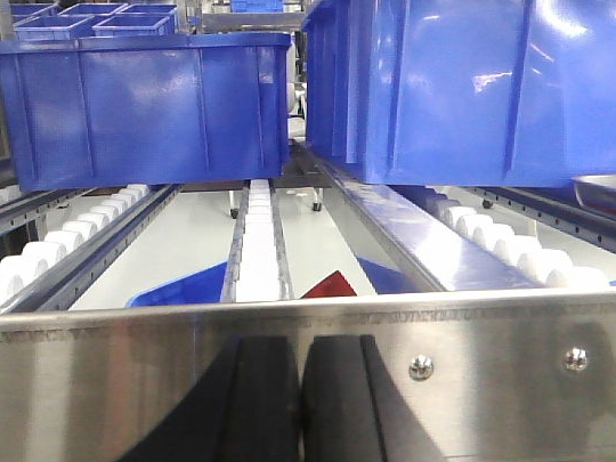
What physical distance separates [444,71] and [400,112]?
46 mm

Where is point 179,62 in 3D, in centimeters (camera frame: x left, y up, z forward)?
(14.5, 19.0, 62.5)

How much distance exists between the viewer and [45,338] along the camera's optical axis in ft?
0.607

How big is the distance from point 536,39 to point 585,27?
3.9 centimetres

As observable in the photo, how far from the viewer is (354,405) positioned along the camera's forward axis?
8.6cm

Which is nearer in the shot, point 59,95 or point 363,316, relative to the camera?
point 363,316

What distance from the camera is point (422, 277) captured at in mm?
262

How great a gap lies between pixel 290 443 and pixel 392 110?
40.6 cm

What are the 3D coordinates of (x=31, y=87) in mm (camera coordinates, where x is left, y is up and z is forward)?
(315, 164, 631)

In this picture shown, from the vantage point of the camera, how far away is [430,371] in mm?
199

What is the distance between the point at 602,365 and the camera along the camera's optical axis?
0.670 feet

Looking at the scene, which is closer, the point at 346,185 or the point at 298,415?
the point at 298,415

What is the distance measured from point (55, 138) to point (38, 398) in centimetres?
53.9

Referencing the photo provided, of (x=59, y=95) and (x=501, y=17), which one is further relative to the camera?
(x=59, y=95)

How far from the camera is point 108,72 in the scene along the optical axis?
0.624 meters

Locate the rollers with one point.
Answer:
(259, 245)

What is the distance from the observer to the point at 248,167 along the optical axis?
27.02 inches

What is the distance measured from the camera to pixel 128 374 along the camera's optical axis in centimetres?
18.8
